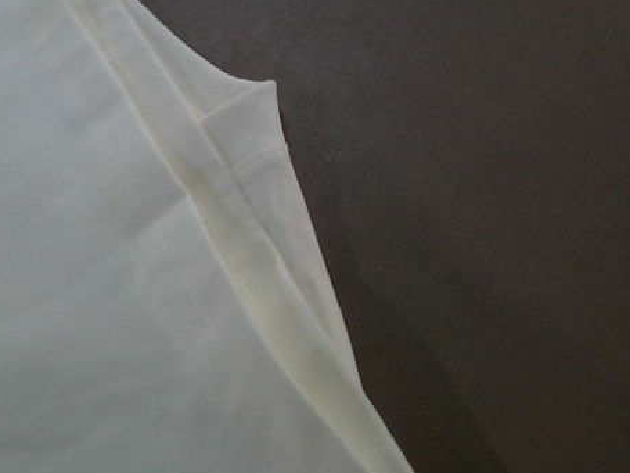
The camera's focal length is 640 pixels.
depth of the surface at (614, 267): 6.8 inches
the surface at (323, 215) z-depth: 7.4 inches
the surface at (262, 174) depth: 7.5 inches
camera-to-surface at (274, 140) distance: 7.7 inches
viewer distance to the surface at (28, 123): 8.2 inches
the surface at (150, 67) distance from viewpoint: 8.3 inches
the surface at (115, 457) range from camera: 6.5 inches
